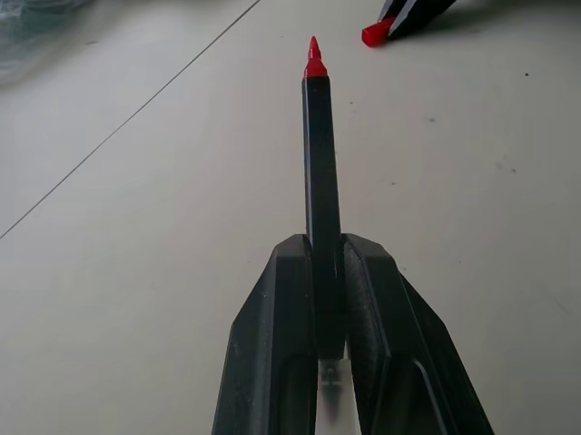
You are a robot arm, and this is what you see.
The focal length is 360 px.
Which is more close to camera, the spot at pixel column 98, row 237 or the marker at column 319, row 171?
the marker at column 319, row 171
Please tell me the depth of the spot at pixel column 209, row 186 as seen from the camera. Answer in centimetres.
around 19.7 cm
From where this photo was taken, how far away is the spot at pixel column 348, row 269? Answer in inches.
around 3.4 in
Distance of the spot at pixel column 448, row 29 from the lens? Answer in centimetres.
around 23.5 cm
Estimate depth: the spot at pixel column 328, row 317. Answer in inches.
around 3.3 in
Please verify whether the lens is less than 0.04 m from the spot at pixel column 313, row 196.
no
